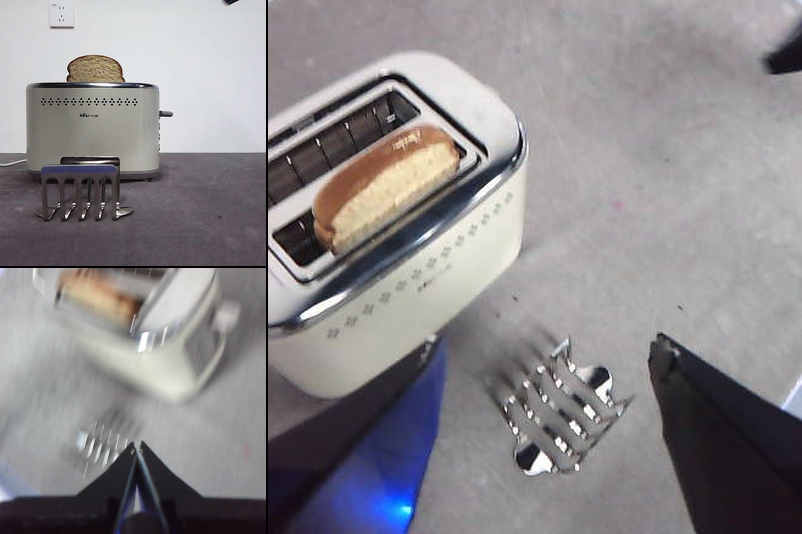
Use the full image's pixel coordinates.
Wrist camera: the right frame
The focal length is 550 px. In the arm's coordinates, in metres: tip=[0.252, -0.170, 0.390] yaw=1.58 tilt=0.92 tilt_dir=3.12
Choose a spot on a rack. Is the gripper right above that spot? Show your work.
Rack: pixel (558, 422)
Going straight down, the gripper lands at: (534, 521)
Error right in the image ≈ 0.021 m
Error up in the image ≈ 0.078 m
Image right, in the arm's axes = (cos(yaw), sin(yaw)) = (cos(1.58), sin(1.58)) = (-0.009, 1.000)
Image up, in the arm's axes = (-sin(yaw), cos(yaw)) = (-1.000, -0.009)
Move = error right × image right + error up × image up = 0.021 × (-0.009, 1.000) + 0.078 × (-1.000, -0.009) = (-0.078, 0.020) m
New position = tip + move = (0.252, -0.170) + (-0.078, 0.020) = (0.174, -0.150) m
Distance to move = √((-0.078)² + 0.020²) = 0.081 m
Lined up (within 0.02 m)? 0.081 ≥ 0.02, so no
